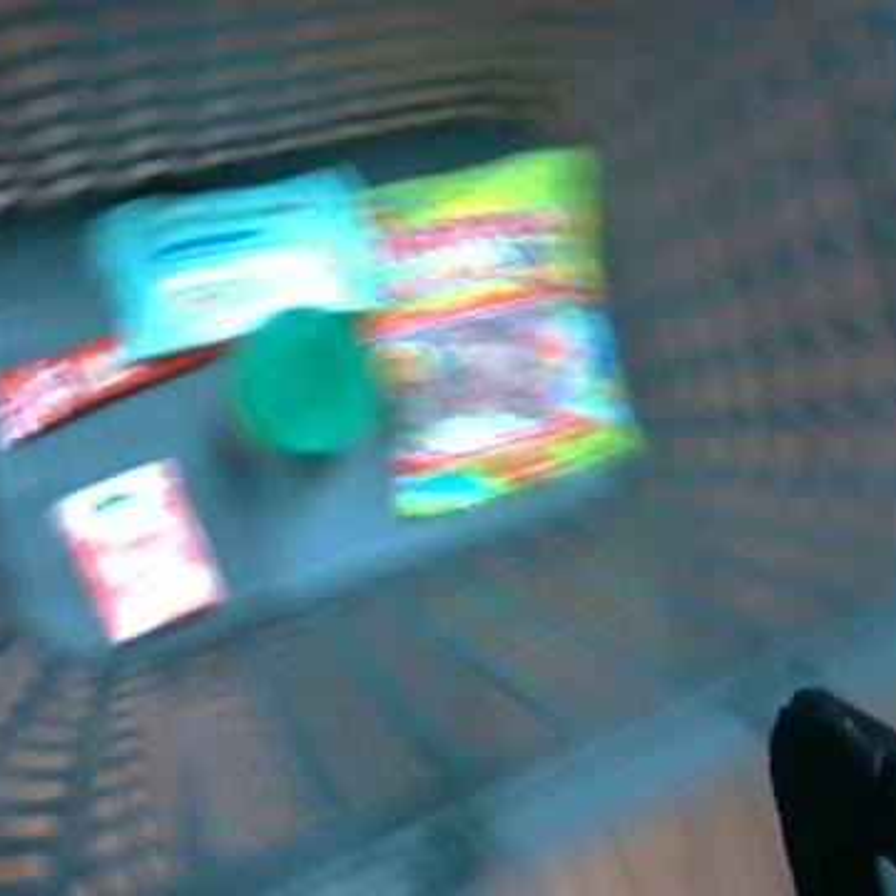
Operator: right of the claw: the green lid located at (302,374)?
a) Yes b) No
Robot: b
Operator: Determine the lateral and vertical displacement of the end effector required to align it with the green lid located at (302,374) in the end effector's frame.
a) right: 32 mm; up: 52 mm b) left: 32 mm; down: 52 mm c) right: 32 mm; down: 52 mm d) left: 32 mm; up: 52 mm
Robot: b
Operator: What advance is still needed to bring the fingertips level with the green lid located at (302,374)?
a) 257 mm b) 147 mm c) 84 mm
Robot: a
